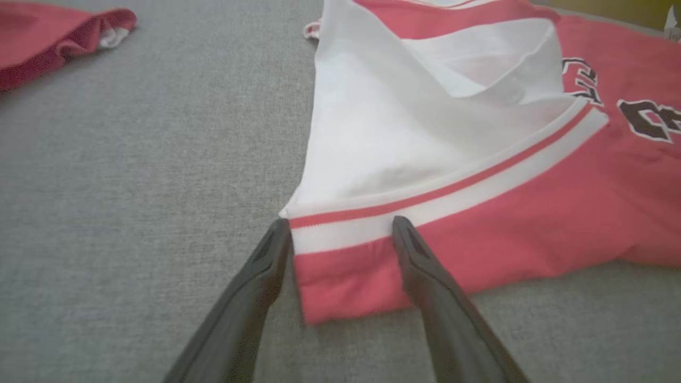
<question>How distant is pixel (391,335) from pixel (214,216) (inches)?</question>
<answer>~3.3 inches</answer>
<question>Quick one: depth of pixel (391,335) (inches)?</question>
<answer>Looks like 3.7 inches.</answer>
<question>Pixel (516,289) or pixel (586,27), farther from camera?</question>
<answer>Pixel (586,27) is farther.</answer>
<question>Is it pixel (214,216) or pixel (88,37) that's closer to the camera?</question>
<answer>Pixel (214,216) is closer to the camera.</answer>
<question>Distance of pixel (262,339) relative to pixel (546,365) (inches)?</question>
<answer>I get 4.2 inches.</answer>
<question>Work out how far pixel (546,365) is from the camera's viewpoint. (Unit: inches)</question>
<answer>Around 3.7 inches.</answer>
